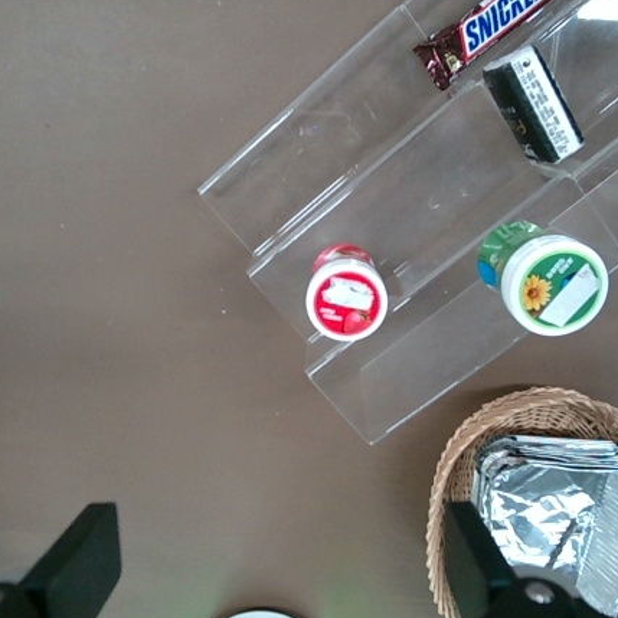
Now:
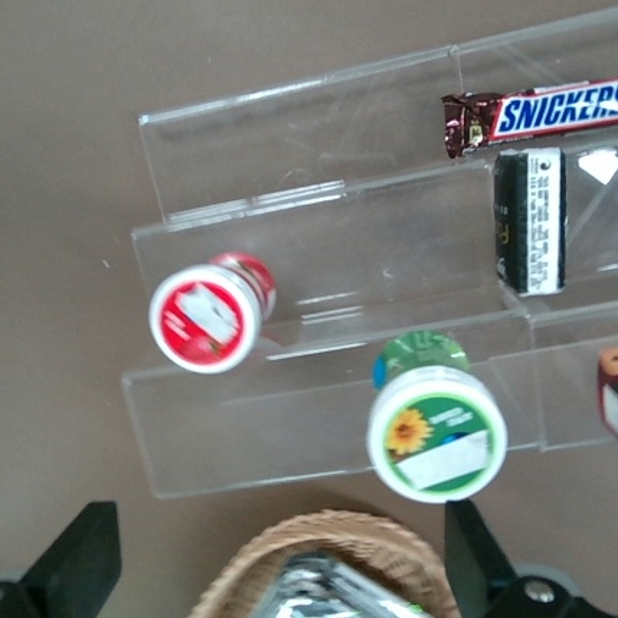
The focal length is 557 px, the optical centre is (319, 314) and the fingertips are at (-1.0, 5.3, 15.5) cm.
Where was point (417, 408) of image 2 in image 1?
[534, 273]
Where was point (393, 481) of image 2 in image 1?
[543, 330]
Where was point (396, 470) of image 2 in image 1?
[541, 321]
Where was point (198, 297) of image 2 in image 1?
[336, 287]
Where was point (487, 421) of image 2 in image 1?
[584, 256]
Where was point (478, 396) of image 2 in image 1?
[570, 244]
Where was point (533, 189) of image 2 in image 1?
[526, 84]
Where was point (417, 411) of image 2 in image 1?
[534, 275]
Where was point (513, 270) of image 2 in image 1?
[541, 148]
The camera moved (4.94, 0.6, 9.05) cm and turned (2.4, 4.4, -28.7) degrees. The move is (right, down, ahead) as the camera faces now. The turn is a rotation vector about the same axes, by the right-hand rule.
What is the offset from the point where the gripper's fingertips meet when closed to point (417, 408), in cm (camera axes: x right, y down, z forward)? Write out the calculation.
Match in image 1: (534, 273)
Lens distortion: small
Without the rotation = (534, 273) rotated by (-2.4, -4.4, 28.7) degrees = (476, 391)
Shift in x = 476 - 417 = 59 px
Pixels from centre = 476 - 319 = 157 px
Depth = (focal length * move right - pixels from centre * move ahead) / shift = (557 * 4.94 - 157 * 9.05) / 59 = (2751.58 - 1420.85) / 59 = 1330.73 / 59 = 22.6 cm
Right of the camera = (x - centre x) * depth / focal length = (417 - 319) * 22.6 / 557 = 4.0 cm
Down from the camera = (y - centre y) * depth / focal length = (408 - 314) * 22.6 / 557 = 3.8 cm
Offset = (right, down, depth) - fingertips = (4.0, 3.8, 22.6) - (-1.0, 5.3, 15.5) = (5.0, -1.5, 7.1) cm
Between the fingers? no
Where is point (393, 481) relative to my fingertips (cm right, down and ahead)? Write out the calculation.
Match in image 1: (543, 330)
Lens distortion: small
Without the rotation = (543, 330) rotated by (-2.4, -4.4, 28.7) degrees = (458, 445)
Shift in x = 458 - 393 = 65 px
Pixels from centre = 458 - 319 = 139 px
Depth = (focal length * move right - pixels from centre * move ahead) / shift = (557 * 4.94 - 139 * 9.05) / 65 = (2751.58 - 1257.95) / 65 = 1493.63 / 65 = 23.0 cm
Right of the camera = (x - centre x) * depth / focal length = (393 - 319) * 23.0 / 557 = 3.1 cm
Down from the camera = (y - centre y) * depth / focal length = (481 - 314) * 23.0 / 557 = 6.9 cm
Offset = (right, down, depth) - fingertips = (3.1, 6.9, 23.0) - (-1.0, 5.3, 15.5) = (4.1, 1.6, 7.5) cm
Between the fingers? no
